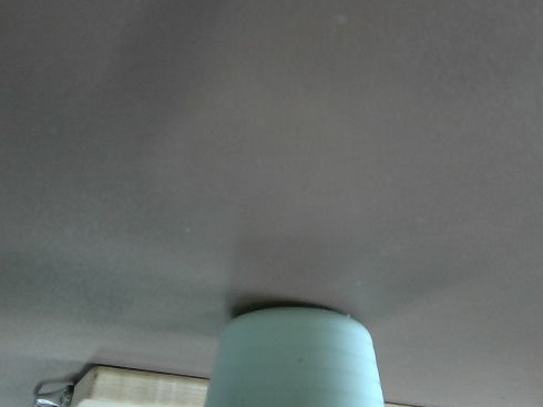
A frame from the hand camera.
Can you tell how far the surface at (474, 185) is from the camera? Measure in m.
About 0.110 meters
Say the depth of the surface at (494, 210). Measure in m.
About 0.119 meters
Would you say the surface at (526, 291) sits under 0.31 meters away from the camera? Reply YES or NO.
YES
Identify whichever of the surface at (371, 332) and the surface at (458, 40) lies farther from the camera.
The surface at (371, 332)
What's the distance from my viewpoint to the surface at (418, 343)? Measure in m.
About 0.216 meters
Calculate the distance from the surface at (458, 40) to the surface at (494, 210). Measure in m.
About 0.056 meters
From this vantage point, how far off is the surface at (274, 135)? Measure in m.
About 0.098 meters
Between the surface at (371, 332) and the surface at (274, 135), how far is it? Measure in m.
About 0.130 meters
